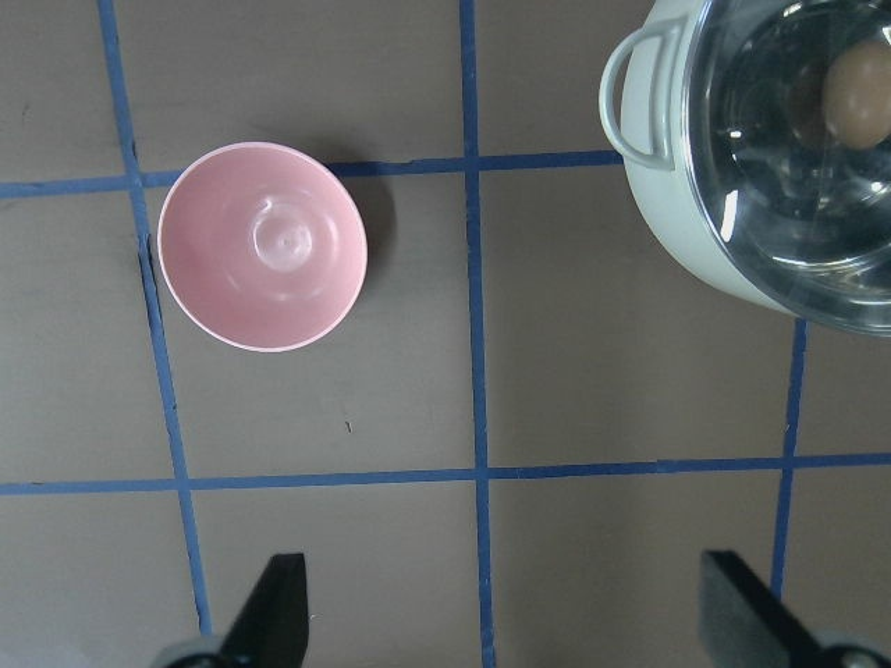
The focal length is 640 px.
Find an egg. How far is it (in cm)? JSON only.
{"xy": [858, 77], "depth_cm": 36.1}
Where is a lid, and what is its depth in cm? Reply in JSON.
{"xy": [787, 82], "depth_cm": 38.2}
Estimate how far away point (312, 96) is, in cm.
43.9
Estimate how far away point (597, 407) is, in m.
0.492
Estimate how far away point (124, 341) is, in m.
0.486
